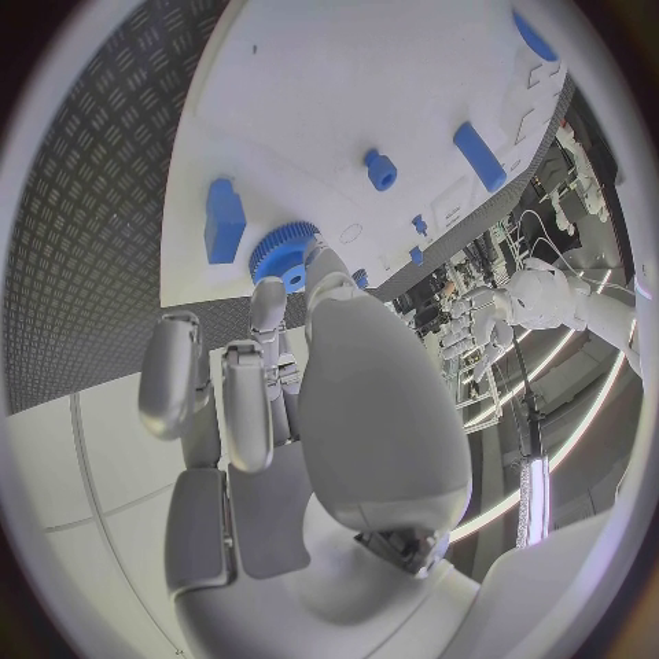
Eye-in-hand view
**Question:** In this photo, does the surface at [264, 164] lie less than 1 inch from the point the shot was taken from? Reply YES or NO.
**Answer:** NO

**Question:** please estimate depth for the surface at [284, 148]
Use inches. Just the number.
**Answer:** 2.5

**Question:** quick q: the wheel seen at [284, 253] farther from cam than the surface at [408, 227]? Reply YES or NO.
**Answer:** NO

**Question:** Tell me the distance from the viewpoint to the surface at [297, 224]. Use inches. Just the number.
**Answer:** 4.5

**Question:** Can you tell me whether the surface at [276, 187] or the surface at [320, 221] is closer to the camera?
**Answer:** surface at [276, 187]

**Question:** At what distance from the camera does the surface at [235, 206] appear in inches? Just the number.
**Answer:** 2.5

**Question:** So how far is the surface at [235, 206] from the surface at [276, 187] in inches? Just the number.
**Answer:** 1.2

**Question:** distance from the wheel seen at [284, 253] to the surface at [320, 221] in inches? Just the number.
**Answer:** 1.4

